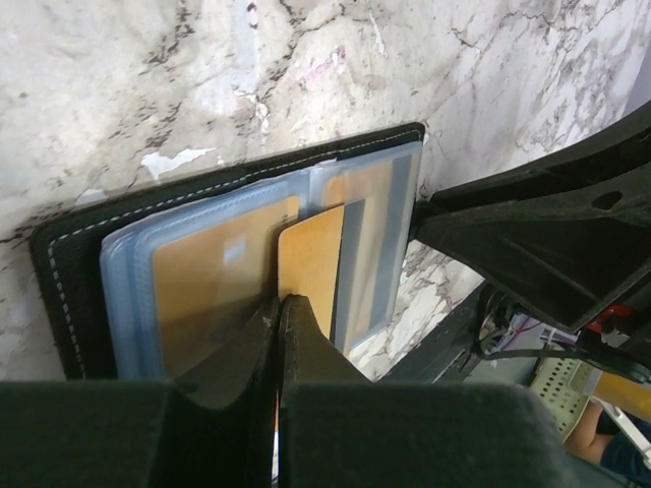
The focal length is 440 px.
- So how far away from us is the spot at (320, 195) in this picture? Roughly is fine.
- about 15 cm
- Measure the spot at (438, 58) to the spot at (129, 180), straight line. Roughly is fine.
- about 14 cm
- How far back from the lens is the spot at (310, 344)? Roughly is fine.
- about 10 cm
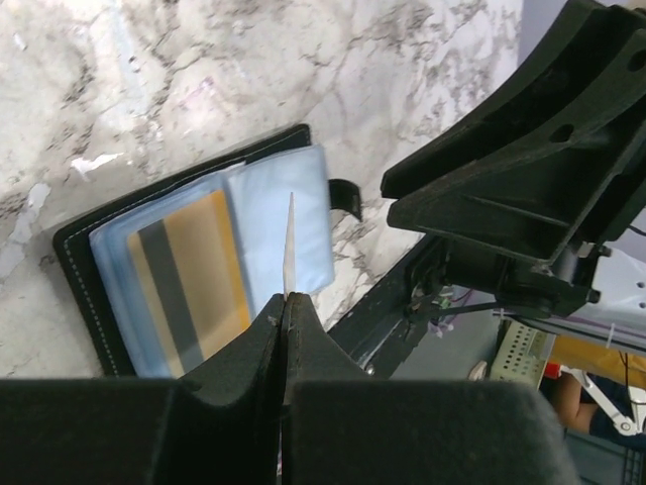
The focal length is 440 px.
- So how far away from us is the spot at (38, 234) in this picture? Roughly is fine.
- about 15 cm
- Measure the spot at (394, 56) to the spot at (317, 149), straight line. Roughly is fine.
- about 14 cm
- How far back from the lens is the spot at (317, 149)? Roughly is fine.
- about 24 cm
